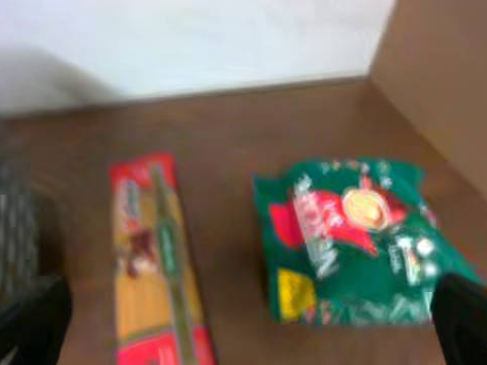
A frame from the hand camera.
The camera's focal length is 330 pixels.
1. Which side of the image is free of the pasta pack, left or right?
right
2. With the camera held level facing south, which way from centre lies the pasta pack, west or east?
east
